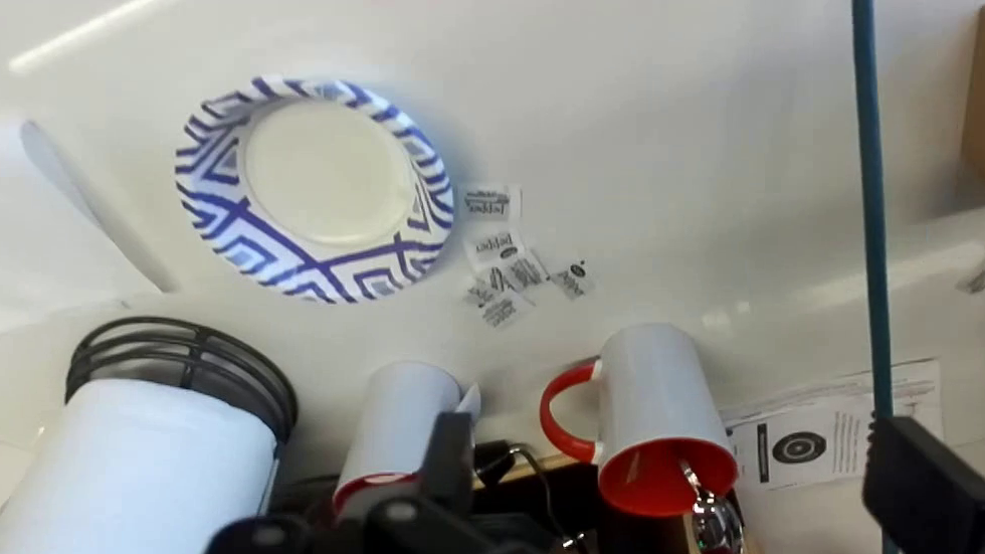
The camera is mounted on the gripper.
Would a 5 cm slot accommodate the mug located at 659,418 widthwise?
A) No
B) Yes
A) No
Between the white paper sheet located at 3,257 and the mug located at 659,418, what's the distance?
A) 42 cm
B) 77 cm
A) 42 cm
